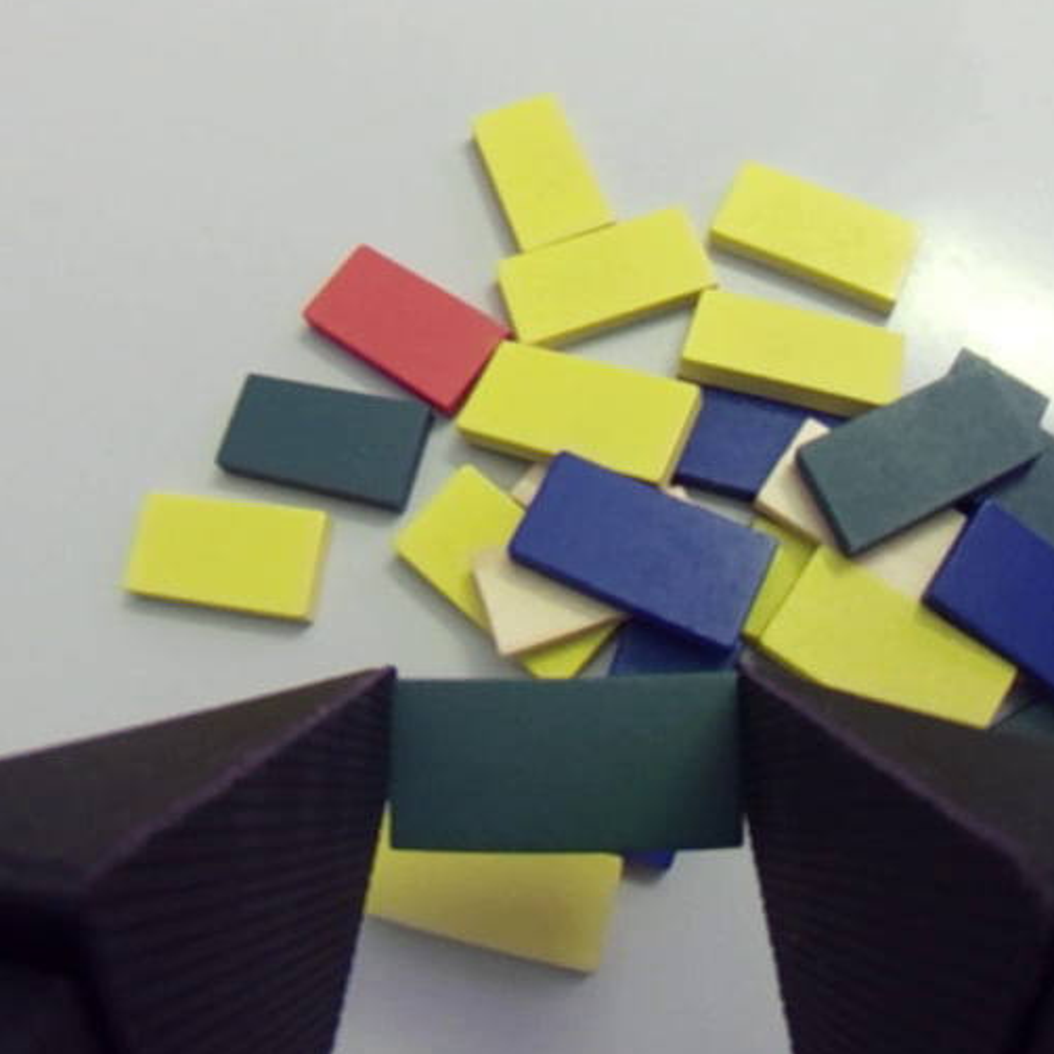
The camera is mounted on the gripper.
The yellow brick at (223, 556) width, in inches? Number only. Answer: 0.8
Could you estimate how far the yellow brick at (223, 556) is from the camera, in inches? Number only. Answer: 7.0
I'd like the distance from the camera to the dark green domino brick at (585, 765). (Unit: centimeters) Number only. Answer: 13.0
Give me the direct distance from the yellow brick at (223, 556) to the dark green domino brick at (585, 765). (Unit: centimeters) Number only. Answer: 8.8
